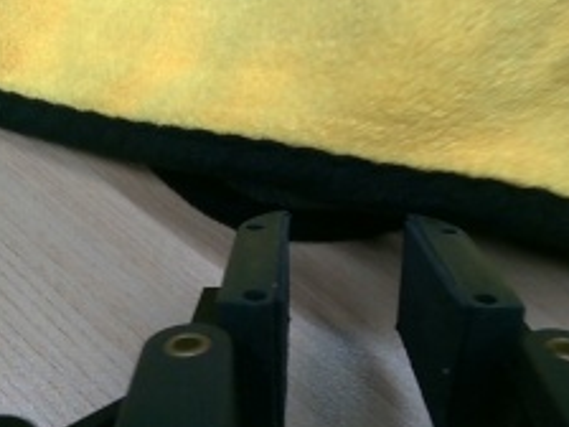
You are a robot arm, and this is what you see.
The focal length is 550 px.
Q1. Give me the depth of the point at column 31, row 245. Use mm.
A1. Approximately 140 millimetres.

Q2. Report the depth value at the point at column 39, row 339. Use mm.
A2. Approximately 125 millimetres.

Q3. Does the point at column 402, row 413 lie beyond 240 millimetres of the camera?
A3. No.

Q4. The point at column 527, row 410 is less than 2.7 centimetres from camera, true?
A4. No.

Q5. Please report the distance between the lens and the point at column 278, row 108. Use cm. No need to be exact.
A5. Approximately 15 centimetres.

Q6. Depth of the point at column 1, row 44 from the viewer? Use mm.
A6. Approximately 168 millimetres.

